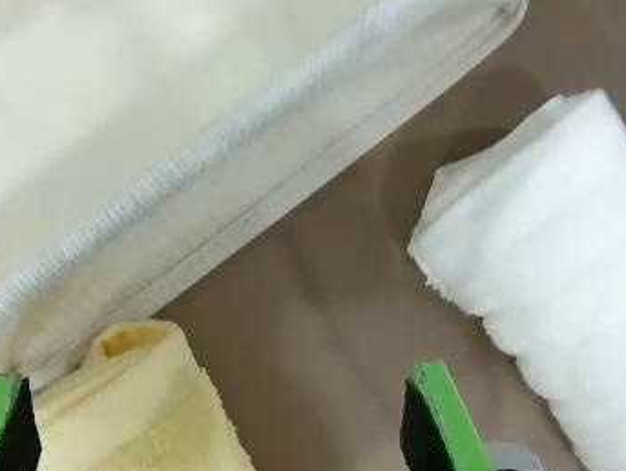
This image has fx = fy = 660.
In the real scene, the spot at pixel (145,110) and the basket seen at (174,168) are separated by 0.14m, point to point.
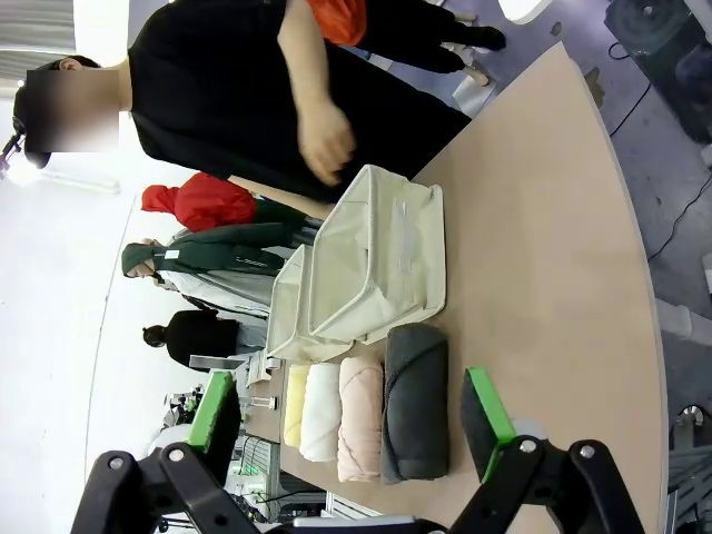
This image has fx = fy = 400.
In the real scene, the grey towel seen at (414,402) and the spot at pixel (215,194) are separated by 2.22m, point to point.
